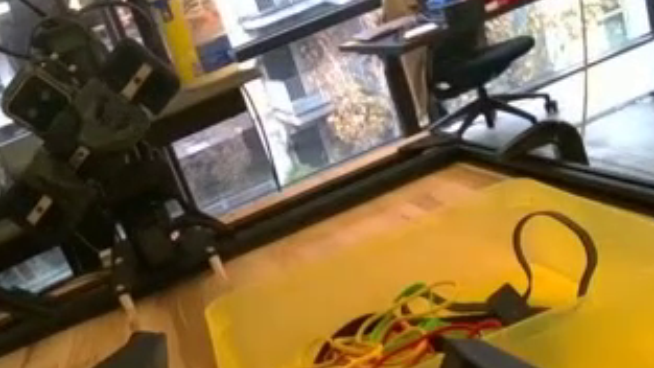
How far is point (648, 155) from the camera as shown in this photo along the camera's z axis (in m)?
2.951

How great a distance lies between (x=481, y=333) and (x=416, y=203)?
1.075 ft

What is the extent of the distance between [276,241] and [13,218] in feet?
0.977

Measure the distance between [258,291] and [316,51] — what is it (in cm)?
325.0

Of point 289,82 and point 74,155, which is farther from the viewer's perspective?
point 289,82

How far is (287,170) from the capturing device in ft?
12.062

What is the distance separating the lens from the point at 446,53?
2.897 m

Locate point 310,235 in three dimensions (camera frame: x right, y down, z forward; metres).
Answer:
(-0.020, 0.057, 0.751)

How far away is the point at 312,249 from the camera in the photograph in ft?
2.318

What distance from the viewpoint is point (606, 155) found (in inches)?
122.02

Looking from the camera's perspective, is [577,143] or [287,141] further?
[287,141]

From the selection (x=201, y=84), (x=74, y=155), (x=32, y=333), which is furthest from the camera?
(x=201, y=84)

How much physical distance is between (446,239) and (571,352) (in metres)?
0.177

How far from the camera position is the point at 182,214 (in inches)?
30.01

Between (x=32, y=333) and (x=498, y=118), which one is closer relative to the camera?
(x=32, y=333)

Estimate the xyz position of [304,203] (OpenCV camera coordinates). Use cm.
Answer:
(-3.0, 2.5, 82.8)

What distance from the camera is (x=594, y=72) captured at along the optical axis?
387.3cm

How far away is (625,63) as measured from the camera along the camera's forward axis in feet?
12.749

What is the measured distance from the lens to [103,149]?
55.7 centimetres

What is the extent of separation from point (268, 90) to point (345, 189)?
2.831 m

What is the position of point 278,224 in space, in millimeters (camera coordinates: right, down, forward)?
(-56, 47, 775)

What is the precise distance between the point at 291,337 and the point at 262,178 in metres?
3.180

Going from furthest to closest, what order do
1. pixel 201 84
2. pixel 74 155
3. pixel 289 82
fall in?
pixel 289 82
pixel 201 84
pixel 74 155
